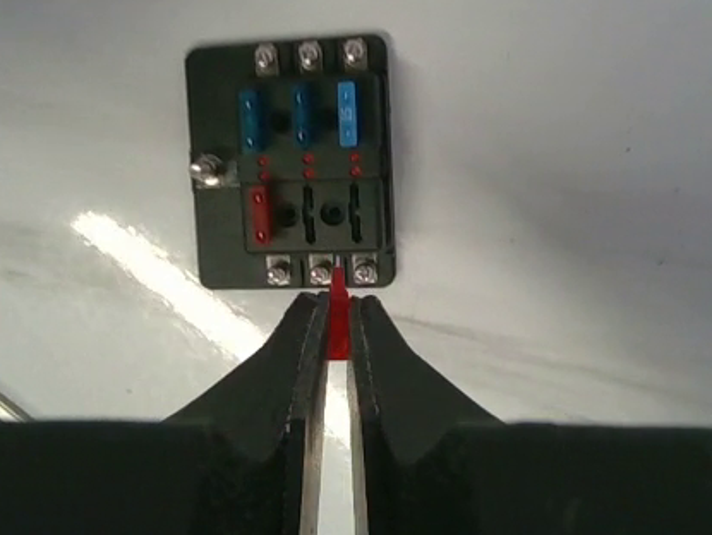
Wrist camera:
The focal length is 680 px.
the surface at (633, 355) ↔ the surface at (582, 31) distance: 108 mm
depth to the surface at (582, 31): 211 mm
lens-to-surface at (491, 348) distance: 234 mm
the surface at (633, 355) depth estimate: 227 mm
